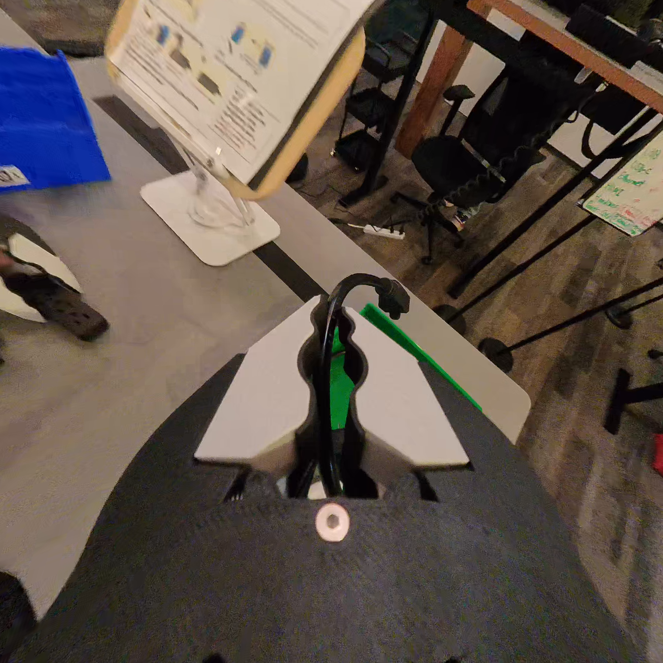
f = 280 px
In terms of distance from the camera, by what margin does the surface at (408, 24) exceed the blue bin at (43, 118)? The additional distance from the camera to the surface at (408, 24), beyond the blue bin at (43, 118), is 52.0 inches.
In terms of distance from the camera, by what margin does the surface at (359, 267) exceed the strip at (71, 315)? The additional distance from the camera to the surface at (359, 267), beyond the strip at (71, 315), is 7.5 inches.
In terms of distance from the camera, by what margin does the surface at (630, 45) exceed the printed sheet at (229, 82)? The additional distance from the camera to the surface at (630, 45), beyond the printed sheet at (229, 82), is 20.4 inches.
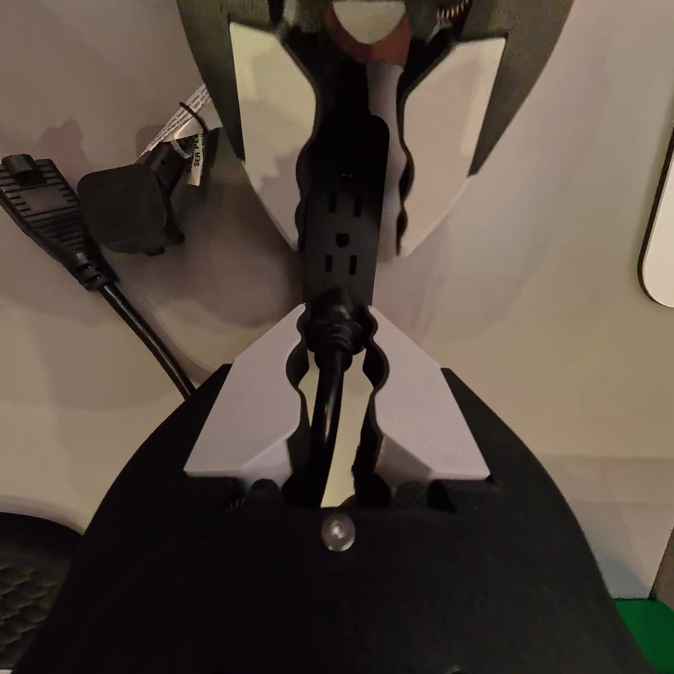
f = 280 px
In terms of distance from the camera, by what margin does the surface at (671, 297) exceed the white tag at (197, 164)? The additional distance from the camera to the surface at (671, 297), beyond the white tag at (197, 164), is 1.3 inches.
